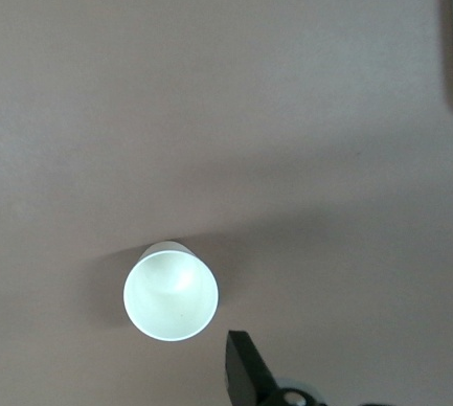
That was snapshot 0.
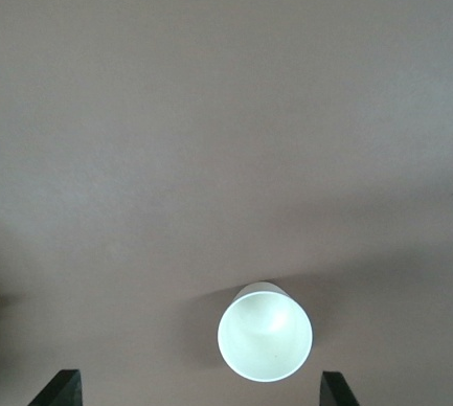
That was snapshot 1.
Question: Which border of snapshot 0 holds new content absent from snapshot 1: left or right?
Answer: right

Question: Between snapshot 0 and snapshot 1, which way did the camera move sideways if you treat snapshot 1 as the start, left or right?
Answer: right

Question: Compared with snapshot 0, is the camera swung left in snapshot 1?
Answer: yes

